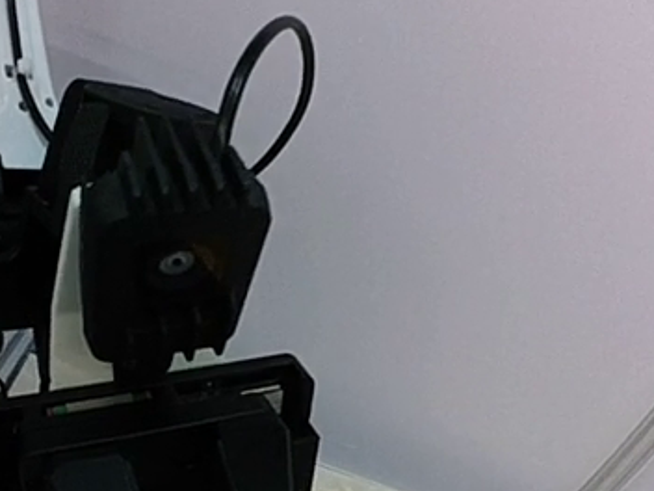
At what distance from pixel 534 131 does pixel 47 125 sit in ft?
1.479

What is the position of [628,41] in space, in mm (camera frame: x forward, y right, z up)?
(556, 296, 203)

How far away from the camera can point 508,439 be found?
735mm

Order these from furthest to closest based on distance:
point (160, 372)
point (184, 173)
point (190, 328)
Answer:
point (160, 372) > point (190, 328) > point (184, 173)

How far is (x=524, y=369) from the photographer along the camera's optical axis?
0.694 metres

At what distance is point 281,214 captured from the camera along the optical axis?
611mm

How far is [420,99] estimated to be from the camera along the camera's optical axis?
0.574 m

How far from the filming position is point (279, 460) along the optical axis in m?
0.152

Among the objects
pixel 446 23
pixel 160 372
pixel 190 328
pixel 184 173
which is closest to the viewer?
pixel 184 173

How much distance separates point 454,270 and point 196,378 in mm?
497

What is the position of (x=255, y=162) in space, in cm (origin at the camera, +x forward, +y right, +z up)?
(58.7, -6.6, 7.7)

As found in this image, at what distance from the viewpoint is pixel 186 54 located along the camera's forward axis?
545 mm

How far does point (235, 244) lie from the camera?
122 mm

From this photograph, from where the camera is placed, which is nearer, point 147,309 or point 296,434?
point 147,309

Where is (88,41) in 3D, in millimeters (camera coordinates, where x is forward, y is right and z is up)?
(531, -212, 190)

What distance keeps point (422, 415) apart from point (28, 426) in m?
0.615

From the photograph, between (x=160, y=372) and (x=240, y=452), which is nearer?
(x=240, y=452)

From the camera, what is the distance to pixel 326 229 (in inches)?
24.33

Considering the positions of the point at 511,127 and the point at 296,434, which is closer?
the point at 296,434

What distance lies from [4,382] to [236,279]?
1.602 ft

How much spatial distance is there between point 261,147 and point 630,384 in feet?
1.717

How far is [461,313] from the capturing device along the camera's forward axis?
0.663 metres

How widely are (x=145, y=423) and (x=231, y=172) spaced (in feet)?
0.242
